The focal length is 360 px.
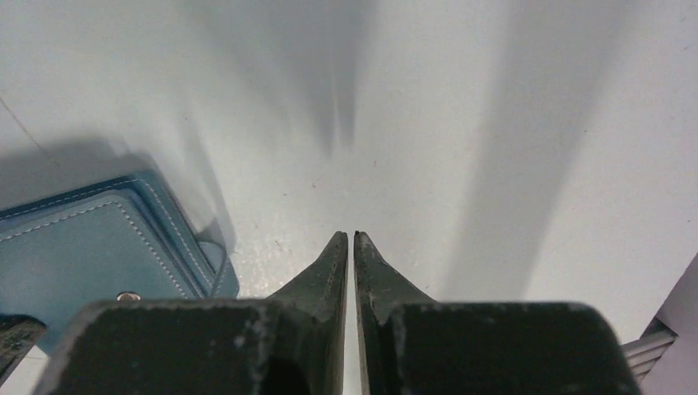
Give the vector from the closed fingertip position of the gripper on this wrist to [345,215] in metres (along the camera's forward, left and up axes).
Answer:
(0.031, 0.003, 0.009)

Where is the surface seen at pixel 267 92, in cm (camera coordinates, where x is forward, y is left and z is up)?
(13.8, 3.3, 4.2)

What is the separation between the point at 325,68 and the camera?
14.0 centimetres

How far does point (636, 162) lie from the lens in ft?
0.749

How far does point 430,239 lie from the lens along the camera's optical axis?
0.684ft

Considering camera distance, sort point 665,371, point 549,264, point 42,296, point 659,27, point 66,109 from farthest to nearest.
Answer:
point 665,371 → point 549,264 → point 659,27 → point 42,296 → point 66,109

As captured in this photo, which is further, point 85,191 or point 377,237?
point 377,237

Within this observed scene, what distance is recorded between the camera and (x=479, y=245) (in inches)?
8.83

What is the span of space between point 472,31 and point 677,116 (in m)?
0.165

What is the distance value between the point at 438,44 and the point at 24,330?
21.3cm

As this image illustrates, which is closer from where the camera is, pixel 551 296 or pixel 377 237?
pixel 377 237

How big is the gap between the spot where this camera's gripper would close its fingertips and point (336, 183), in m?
0.032

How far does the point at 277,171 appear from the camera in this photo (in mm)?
157

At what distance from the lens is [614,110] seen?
7.81 inches

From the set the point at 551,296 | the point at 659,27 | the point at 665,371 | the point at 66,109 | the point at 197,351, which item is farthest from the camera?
the point at 665,371

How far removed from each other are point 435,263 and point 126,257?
165 mm

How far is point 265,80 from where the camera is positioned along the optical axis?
5.33 inches

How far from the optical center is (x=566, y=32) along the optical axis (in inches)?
6.42

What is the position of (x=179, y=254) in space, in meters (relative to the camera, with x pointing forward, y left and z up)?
(0.155, 0.076, -0.024)

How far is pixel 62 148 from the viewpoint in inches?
5.01

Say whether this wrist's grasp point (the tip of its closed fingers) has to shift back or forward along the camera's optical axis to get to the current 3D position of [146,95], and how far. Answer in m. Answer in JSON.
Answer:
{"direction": "back", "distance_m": 0.023}

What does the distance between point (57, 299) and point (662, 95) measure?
1.071ft

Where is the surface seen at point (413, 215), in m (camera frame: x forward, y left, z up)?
(0.194, -0.034, -0.009)

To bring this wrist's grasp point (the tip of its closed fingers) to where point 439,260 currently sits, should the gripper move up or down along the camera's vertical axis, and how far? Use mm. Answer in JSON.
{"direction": "down", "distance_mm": 21}

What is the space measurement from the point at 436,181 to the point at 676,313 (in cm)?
41.7

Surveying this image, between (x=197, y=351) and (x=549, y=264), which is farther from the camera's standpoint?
(x=549, y=264)

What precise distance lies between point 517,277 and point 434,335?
10.00 inches
